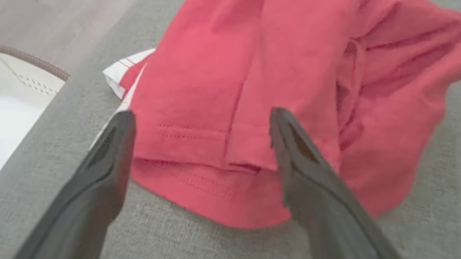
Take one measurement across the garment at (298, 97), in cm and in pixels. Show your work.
Actual span ≈ 14.9 cm
Endpoints: (169, 27), (417, 162)
Apparent span = √((417 - 169)² + (162 - 27)²) = 282 px
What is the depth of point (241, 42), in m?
0.192
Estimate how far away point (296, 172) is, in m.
0.081
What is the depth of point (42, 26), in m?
0.834
